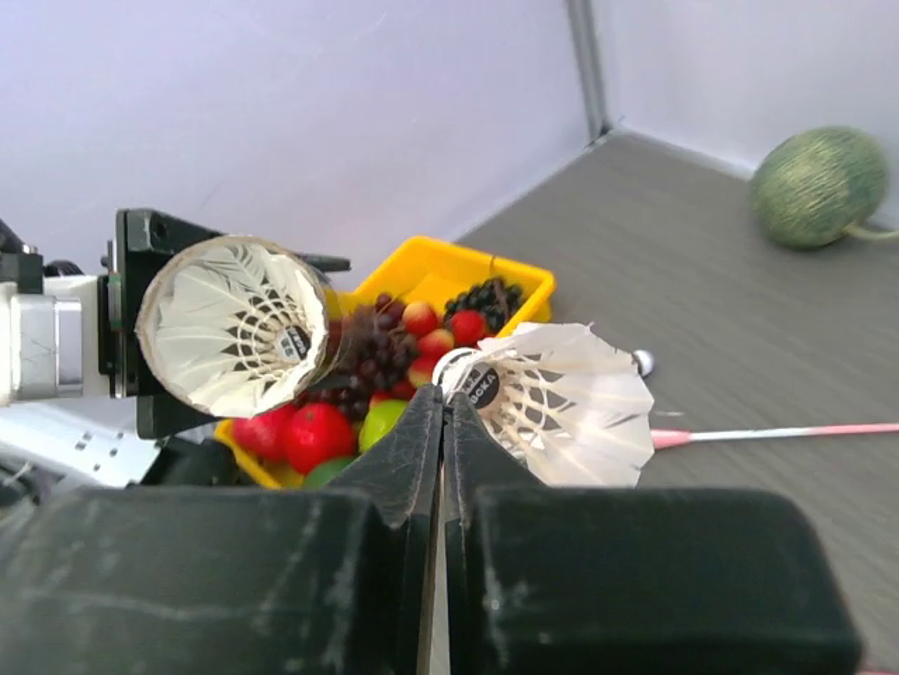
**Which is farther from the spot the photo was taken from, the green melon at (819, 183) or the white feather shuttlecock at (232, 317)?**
The green melon sits farther back.

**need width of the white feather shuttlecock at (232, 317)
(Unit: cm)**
Looks like 6.7 cm.

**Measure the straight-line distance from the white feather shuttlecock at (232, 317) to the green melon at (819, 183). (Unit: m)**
0.555 m or so.

